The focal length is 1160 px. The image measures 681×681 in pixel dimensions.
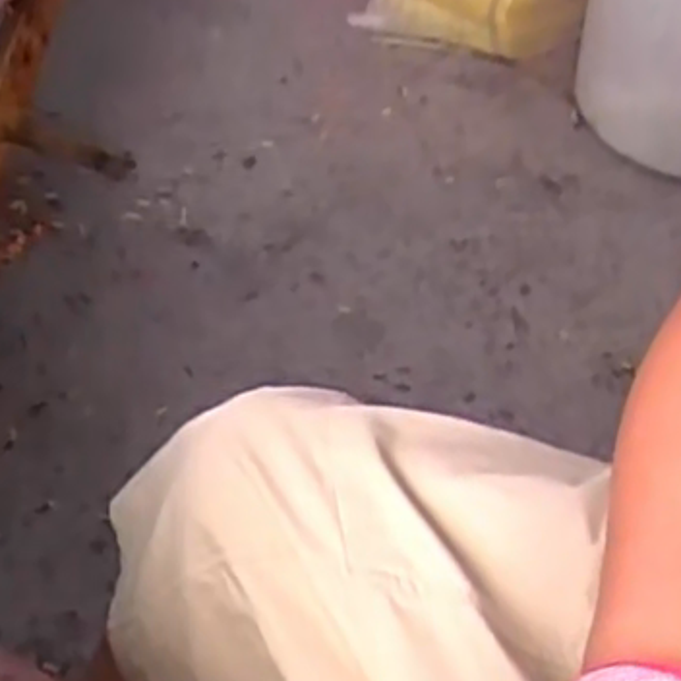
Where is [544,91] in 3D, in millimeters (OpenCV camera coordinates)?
(265, -322, 1499)

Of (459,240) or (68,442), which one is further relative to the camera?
(459,240)

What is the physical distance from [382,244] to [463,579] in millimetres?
814

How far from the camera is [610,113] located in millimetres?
1351

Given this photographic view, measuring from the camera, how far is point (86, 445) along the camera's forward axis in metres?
1.094

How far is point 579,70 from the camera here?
1.473 metres

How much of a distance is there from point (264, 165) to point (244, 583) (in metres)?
0.853

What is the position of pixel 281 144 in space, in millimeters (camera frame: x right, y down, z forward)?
(-70, -234, 1386)

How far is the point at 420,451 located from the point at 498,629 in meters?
0.109

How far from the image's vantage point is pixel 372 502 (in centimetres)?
57.3

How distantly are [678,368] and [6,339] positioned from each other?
93.1 centimetres

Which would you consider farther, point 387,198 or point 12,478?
point 387,198

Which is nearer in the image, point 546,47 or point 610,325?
point 610,325

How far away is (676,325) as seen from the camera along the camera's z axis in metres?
0.415

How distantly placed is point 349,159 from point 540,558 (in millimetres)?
906

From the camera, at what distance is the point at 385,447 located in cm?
59.4

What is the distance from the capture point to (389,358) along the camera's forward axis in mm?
1226

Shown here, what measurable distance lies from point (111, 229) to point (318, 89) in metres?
0.319

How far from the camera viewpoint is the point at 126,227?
132.5cm

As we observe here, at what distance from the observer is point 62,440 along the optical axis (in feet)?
3.590

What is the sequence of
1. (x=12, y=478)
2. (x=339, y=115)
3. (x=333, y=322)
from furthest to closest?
1. (x=339, y=115)
2. (x=333, y=322)
3. (x=12, y=478)

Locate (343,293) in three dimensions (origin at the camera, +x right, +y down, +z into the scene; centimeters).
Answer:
(0.3, -5.3, 129.0)

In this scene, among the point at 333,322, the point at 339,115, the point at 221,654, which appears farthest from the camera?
the point at 339,115
